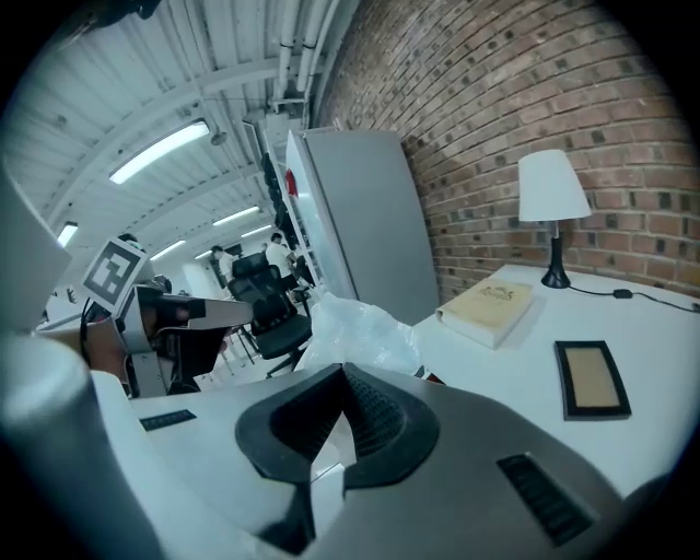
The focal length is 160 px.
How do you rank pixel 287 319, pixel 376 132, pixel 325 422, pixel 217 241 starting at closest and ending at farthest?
pixel 325 422 → pixel 376 132 → pixel 287 319 → pixel 217 241

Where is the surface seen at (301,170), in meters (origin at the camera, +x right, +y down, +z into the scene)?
(-0.195, -0.459, 0.599)

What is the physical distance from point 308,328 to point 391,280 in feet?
2.599

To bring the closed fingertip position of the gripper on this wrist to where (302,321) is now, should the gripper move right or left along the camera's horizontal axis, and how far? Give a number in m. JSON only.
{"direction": "left", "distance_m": 0.397}

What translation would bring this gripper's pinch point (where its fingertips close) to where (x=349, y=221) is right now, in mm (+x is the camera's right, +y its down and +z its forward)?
(11, -301, 564)

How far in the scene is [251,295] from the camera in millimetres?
1411

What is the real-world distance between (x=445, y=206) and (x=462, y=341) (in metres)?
0.699

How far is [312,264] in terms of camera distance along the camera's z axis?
1153mm

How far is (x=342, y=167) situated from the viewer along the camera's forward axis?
627 mm

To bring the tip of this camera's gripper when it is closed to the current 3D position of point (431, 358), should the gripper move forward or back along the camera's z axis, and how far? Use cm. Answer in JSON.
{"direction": "forward", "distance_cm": 19.2}

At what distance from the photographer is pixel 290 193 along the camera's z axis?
2.712 ft

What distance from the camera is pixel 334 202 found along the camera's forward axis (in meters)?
0.638

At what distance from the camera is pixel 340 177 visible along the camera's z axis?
63.0cm

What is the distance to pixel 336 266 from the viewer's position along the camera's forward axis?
0.682 m

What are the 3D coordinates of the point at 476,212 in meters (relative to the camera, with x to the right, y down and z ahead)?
(0.555, -0.296, 0.586)

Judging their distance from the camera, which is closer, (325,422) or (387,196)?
(325,422)

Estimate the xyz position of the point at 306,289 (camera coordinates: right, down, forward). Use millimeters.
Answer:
(-334, 69, 1305)

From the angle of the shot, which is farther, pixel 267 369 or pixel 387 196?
pixel 267 369

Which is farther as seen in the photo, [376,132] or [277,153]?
[277,153]

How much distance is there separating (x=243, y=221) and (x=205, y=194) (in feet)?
5.549

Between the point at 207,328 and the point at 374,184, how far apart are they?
2.560 ft

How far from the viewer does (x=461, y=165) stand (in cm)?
54.9

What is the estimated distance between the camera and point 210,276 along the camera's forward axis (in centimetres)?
385.8

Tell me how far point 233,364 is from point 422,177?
8.766 ft

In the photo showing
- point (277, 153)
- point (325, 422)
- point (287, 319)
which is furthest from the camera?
point (287, 319)

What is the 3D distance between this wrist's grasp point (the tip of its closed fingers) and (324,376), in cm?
1.9

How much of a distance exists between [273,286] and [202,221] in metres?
4.030
